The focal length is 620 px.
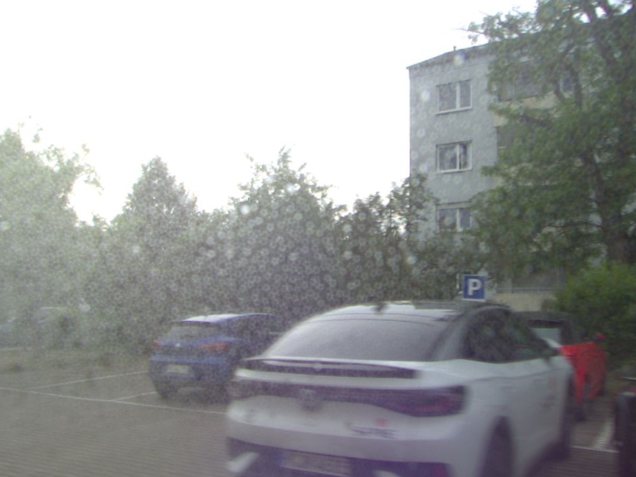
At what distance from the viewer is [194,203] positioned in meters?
41.0

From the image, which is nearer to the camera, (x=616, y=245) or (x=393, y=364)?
(x=393, y=364)

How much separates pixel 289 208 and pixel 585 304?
574 inches

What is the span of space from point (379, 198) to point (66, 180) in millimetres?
7175

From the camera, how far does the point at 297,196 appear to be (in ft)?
82.6

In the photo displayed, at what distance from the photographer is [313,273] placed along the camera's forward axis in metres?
25.9

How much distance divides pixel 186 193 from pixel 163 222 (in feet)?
10.6

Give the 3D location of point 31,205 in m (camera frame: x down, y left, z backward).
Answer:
(-0.78, 7.08, -15.34)

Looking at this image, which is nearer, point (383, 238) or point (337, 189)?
point (383, 238)

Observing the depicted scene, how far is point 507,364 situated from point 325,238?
22612mm

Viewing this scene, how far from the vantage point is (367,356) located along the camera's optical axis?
3.90 meters

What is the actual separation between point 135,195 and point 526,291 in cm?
2472

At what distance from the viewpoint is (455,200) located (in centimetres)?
3018

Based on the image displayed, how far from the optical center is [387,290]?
1431cm

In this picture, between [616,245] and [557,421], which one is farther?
[616,245]

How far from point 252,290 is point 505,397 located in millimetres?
21941

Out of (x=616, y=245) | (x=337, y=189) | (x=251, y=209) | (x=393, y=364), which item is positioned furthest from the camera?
(x=337, y=189)

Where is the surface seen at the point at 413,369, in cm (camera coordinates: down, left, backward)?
(73, -55, -360)

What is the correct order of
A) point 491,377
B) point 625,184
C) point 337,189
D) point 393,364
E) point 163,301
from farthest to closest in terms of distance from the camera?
1. point 337,189
2. point 163,301
3. point 625,184
4. point 491,377
5. point 393,364

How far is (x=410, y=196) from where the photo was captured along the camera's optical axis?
1376cm

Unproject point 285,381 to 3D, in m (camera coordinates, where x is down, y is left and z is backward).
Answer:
(0.86, 0.20, -3.85)

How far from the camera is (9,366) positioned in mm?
14740

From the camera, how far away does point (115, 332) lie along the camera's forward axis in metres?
18.0
